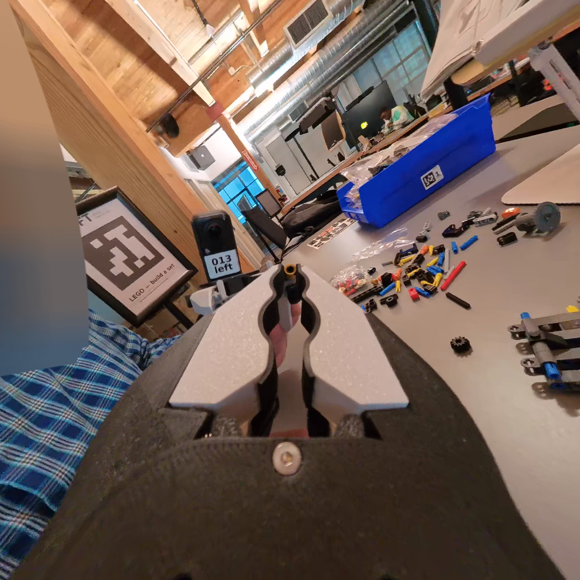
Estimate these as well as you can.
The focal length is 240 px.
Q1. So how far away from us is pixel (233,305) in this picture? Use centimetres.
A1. 9.8 cm.

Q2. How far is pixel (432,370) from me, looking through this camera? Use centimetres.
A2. 7.3 cm.

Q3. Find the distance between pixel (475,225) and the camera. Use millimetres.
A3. 322 mm.

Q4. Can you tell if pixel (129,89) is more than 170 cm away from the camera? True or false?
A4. True.

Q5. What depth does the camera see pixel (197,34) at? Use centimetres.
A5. 348.5 cm.

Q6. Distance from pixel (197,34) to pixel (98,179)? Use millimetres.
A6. 4380 mm.

